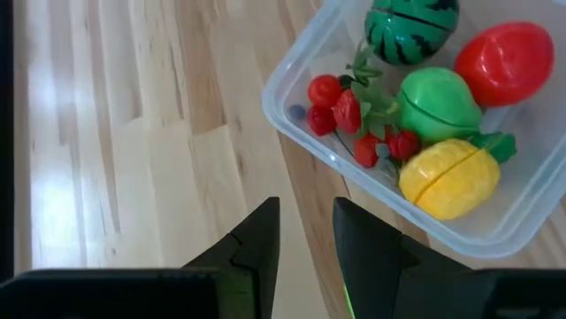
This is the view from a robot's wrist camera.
Horizontal position check: is the striped watermelon ball at (411, 27) right or left of the red tomato at (506, 60) in the image?
Left.
How far should the red tomato at (506, 60) move left/right, up/down and forward/back, in the camera's frame, to reach where the yellow fruit at (450, 178) is?
0.037 m to the left, 0.072 m down, 0.003 m back.
Does the green fruit at (438, 105) exceed the width that fits between gripper fingers opened to 0.09 m?
No.
